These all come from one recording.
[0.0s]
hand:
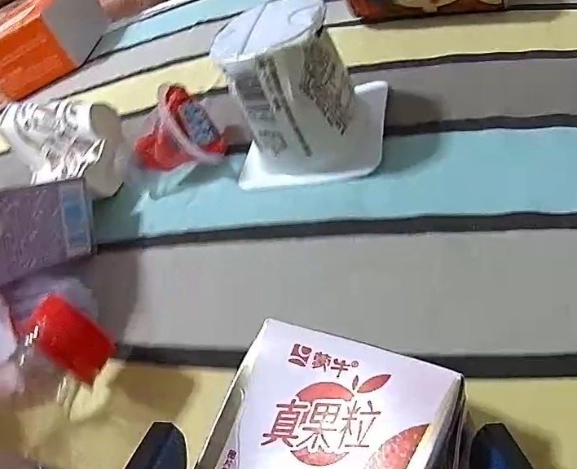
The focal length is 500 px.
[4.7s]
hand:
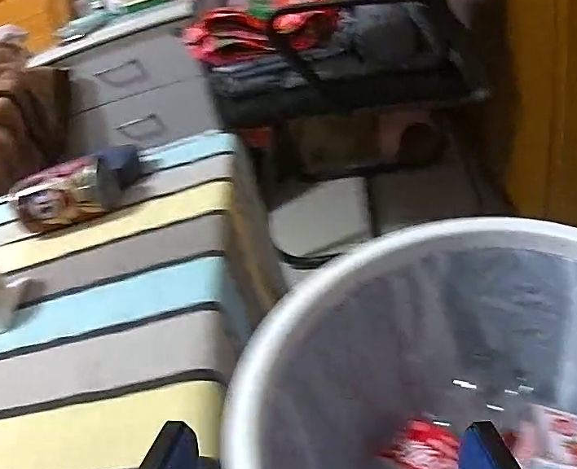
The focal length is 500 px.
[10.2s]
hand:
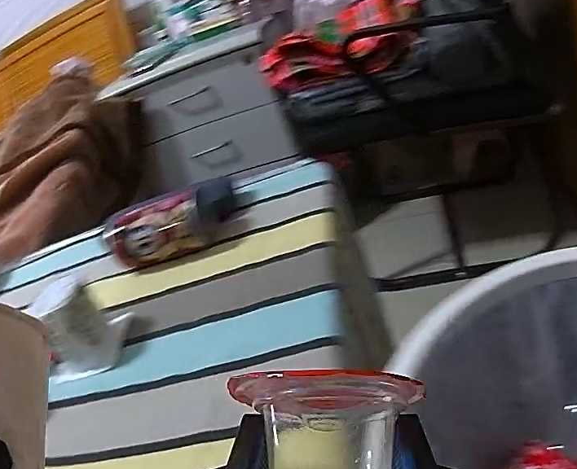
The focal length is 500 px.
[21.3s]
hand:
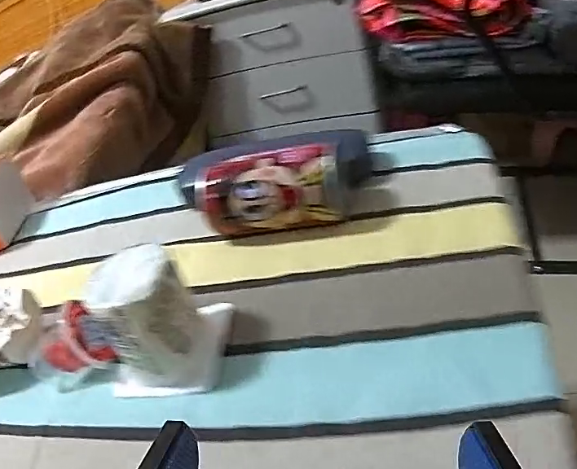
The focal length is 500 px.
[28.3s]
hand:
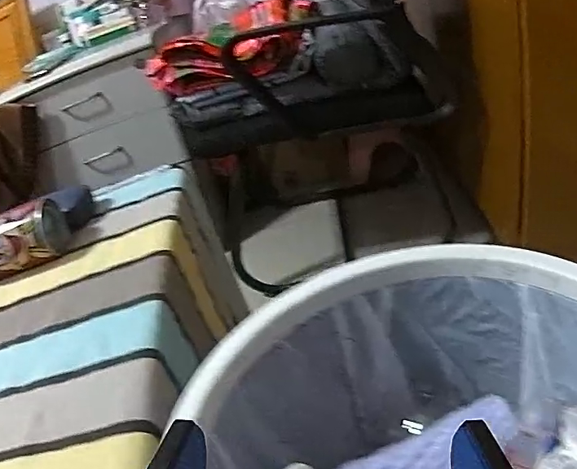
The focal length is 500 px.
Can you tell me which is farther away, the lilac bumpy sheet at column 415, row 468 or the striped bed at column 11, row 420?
striped bed
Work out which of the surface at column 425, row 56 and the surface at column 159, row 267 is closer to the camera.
surface at column 159, row 267
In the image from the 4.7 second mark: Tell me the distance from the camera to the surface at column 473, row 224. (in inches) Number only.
10.7
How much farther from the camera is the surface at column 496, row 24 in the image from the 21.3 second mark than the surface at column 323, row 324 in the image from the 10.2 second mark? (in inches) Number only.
13.6
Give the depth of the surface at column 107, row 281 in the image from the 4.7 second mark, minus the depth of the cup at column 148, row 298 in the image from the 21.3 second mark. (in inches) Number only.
4.4
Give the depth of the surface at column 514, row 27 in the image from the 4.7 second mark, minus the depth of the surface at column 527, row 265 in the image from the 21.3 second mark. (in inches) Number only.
20.4
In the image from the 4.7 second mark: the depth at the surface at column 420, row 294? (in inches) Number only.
11.1
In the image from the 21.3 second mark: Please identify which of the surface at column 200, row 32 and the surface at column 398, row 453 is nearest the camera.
surface at column 398, row 453
